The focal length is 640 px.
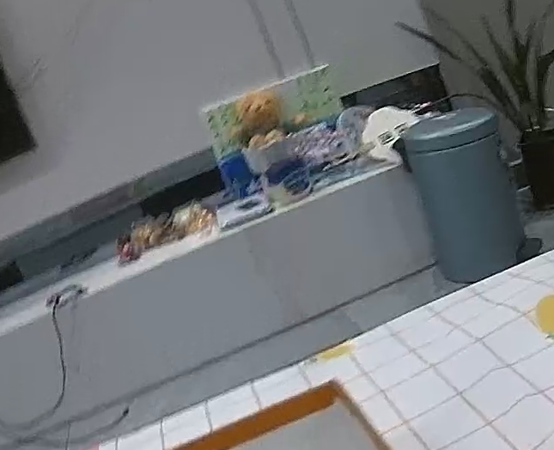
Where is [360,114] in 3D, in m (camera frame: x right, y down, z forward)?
(0.233, -0.313, 1.790)

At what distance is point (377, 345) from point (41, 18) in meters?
1.408

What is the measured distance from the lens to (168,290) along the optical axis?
1566 mm

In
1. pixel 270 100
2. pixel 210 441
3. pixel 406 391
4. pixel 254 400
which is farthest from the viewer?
pixel 270 100

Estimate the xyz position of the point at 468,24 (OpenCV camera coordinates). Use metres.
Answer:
(0.585, -0.629, 1.862)

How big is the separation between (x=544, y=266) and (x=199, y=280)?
3.482 feet

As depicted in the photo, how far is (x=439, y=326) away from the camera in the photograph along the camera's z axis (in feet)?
1.944

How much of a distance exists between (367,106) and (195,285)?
28.32 inches

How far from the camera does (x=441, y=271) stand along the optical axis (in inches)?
65.66

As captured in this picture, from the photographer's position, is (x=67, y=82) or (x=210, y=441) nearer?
(x=210, y=441)

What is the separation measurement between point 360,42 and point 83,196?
35.40 inches

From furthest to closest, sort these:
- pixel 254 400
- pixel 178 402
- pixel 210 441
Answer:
pixel 178 402
pixel 254 400
pixel 210 441

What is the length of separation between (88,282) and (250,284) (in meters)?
0.426

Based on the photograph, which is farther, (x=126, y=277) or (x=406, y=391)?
(x=126, y=277)

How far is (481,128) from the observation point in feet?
4.697

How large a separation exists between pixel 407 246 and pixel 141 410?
0.805 meters

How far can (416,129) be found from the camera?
153.3cm

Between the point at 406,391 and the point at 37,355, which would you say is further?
the point at 37,355

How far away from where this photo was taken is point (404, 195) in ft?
5.402

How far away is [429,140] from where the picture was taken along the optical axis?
145.3 cm

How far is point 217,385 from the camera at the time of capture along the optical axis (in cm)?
152.6

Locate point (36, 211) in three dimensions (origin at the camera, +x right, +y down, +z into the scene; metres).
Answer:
(-0.665, -0.050, 1.712)

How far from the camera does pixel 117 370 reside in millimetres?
1577
